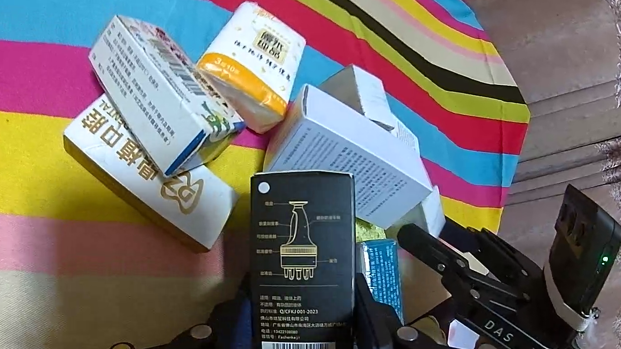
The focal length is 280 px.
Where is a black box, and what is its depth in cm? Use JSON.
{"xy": [303, 213], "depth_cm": 9.6}
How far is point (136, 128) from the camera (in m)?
0.084
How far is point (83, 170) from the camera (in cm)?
8.8
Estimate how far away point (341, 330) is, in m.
0.093
